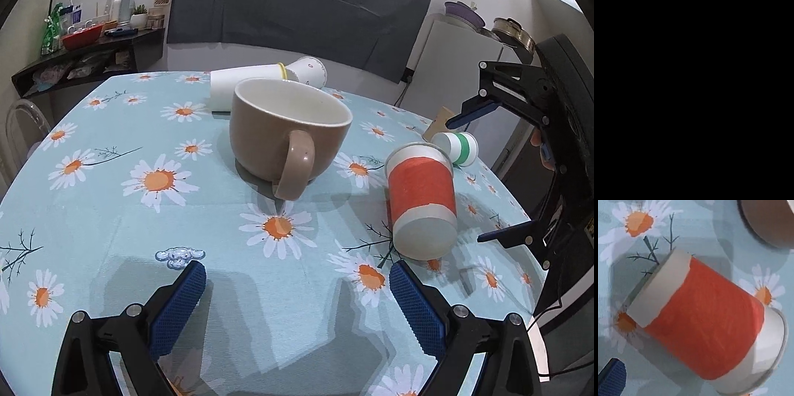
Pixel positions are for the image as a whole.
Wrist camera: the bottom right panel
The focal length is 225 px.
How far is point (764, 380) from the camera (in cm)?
13.3
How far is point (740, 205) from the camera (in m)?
0.203
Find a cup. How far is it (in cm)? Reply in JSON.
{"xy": [709, 323], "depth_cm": 12.2}
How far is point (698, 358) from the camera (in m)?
0.130
